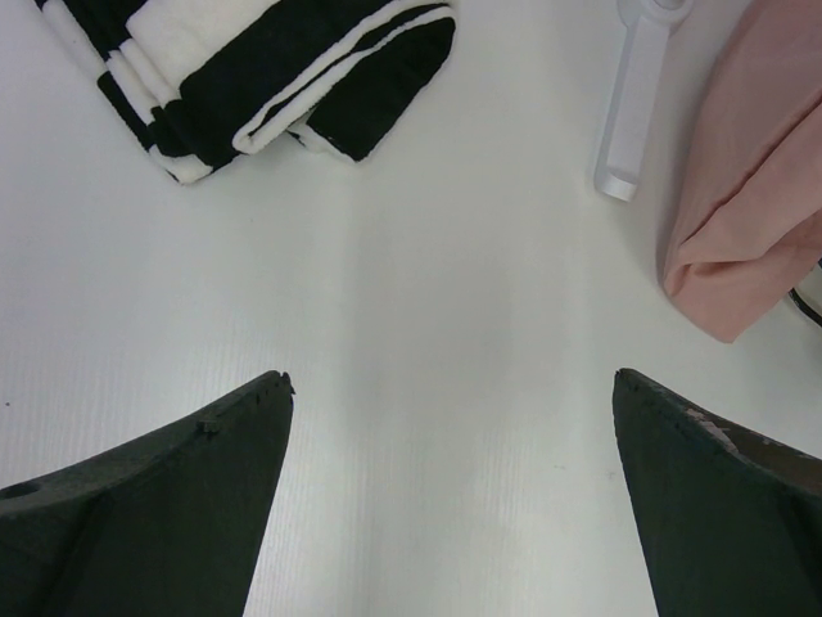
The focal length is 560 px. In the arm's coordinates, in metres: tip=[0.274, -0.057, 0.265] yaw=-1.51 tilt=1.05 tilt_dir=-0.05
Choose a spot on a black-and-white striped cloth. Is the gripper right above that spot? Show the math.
Black-and-white striped cloth: pixel (222, 73)
Where the gripper would land: (387, 390)
Offset right in the picture ≈ -0.108 m
Offset up in the picture ≈ 0.196 m
Picture right, in the arm's axes = (cos(yaw), sin(yaw)) = (cos(-1.51), sin(-1.51)) = (0.061, -0.998)
Picture up, in the arm's axes = (-sin(yaw), cos(yaw)) = (0.998, 0.061)
Move = offset right · picture right + offset up · picture up = -0.108 · (0.061, -0.998) + 0.196 · (0.998, 0.061) = (0.189, 0.120) m
New position = tip + move = (0.274, -0.057) + (0.189, 0.120) = (0.463, 0.063) m
Length of the move = √(0.189² + 0.120²) = 0.224 m
Lined up (within 0.02 m)? 0.224 ≥ 0.02, so no
